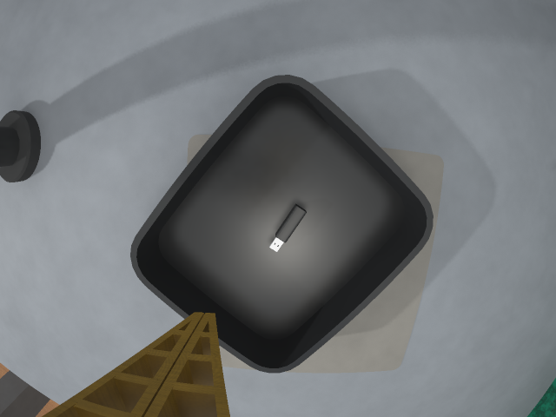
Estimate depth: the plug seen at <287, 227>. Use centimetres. Close to 25.2 centimetres.
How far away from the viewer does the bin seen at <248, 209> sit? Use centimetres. 26.3 centimetres from the camera.
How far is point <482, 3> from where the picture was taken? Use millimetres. I'd estimate 218 millimetres.
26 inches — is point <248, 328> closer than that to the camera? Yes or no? yes
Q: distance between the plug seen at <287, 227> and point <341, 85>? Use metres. About 0.139 metres apart.
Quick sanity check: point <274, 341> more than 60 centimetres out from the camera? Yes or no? no
